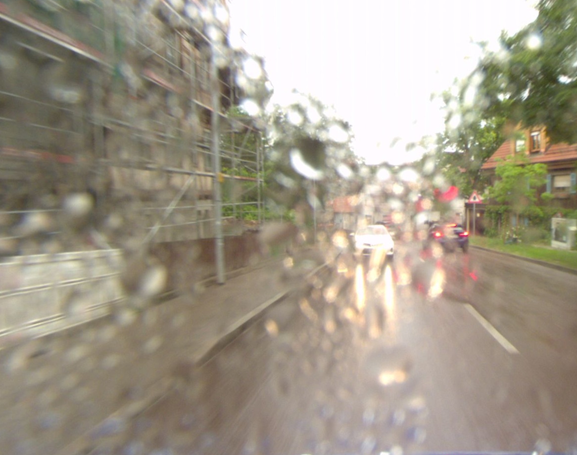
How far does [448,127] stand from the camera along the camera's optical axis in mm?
44770

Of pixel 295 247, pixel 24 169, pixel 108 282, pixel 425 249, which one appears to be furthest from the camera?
pixel 425 249

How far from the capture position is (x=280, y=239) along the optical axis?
17488mm

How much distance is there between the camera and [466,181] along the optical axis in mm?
36627

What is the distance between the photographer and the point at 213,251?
11.2m

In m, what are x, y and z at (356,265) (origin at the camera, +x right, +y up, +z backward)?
(2.95, -1.60, -18.56)

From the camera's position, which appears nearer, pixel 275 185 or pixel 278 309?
pixel 278 309

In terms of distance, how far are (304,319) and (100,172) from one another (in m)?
6.27

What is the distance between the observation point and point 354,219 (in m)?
59.4

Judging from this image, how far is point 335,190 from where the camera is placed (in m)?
36.7

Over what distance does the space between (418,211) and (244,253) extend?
4426 centimetres

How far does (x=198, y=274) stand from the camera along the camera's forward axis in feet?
33.6

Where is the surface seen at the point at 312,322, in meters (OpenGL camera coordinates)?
(0.48, -1.60, -7.66)

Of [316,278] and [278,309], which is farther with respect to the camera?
[316,278]

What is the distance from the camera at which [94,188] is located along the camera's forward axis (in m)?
11.6

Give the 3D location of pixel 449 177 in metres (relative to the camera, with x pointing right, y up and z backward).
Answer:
(13.71, 4.23, -36.03)

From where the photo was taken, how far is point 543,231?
24.3 m

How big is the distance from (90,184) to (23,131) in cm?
159

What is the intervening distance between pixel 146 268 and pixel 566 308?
285 inches

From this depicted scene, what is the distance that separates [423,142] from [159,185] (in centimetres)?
3133

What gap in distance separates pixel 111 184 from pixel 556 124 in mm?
11444

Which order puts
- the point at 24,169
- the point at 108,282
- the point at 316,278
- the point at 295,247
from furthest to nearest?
1. the point at 295,247
2. the point at 316,278
3. the point at 24,169
4. the point at 108,282

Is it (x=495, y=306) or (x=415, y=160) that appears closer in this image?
(x=495, y=306)
